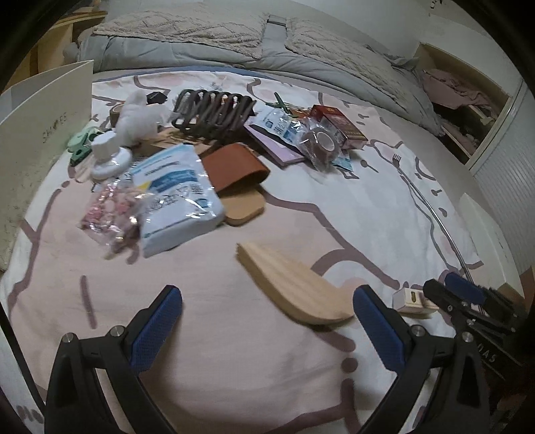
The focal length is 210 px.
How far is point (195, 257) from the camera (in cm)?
13.6
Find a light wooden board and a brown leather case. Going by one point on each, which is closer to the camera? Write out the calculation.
Light wooden board: pixel (291, 287), depth: about 12.4 cm
Brown leather case: pixel (234, 167), depth: about 16.5 cm
Compare the depths: 12.4 < 16.5
Closer: light wooden board
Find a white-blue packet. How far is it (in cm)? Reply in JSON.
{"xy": [173, 196], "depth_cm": 14.3}
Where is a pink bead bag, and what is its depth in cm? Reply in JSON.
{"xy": [110, 213], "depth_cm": 12.5}
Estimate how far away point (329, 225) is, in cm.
18.5
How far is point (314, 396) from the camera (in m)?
0.096
